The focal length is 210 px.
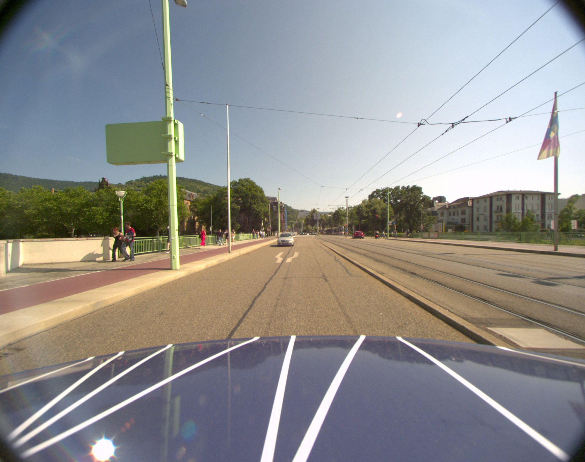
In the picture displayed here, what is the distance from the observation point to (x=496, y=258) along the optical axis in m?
11.4

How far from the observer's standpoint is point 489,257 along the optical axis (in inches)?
466

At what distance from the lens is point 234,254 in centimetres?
1407

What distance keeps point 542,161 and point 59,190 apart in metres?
77.9

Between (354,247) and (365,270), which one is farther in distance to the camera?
(354,247)

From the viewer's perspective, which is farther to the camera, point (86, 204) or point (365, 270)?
point (86, 204)

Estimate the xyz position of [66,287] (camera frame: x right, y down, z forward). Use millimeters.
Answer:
(-6311, 1505, 5699)

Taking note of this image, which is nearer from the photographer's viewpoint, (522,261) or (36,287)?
(36,287)

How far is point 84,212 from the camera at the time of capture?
46.4m

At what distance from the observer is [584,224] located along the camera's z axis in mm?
78593

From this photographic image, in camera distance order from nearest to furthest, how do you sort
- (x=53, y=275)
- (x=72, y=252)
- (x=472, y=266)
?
(x=53, y=275), (x=472, y=266), (x=72, y=252)

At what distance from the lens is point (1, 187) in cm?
4978

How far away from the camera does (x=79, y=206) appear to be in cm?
4641

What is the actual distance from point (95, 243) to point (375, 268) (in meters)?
12.7

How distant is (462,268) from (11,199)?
75918 millimetres

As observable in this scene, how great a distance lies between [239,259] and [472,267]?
1166 centimetres

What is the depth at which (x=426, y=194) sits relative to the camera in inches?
3128

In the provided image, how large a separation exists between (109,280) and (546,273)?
48.3 ft

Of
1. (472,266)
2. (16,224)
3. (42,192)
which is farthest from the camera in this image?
(42,192)

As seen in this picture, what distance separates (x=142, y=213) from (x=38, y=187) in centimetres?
2772

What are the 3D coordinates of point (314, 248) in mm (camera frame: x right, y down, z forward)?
(1998, 1379, 19353)

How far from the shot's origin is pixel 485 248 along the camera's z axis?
17.3m

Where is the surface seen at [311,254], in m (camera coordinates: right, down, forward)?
(1.24, 1.48, 14.69)
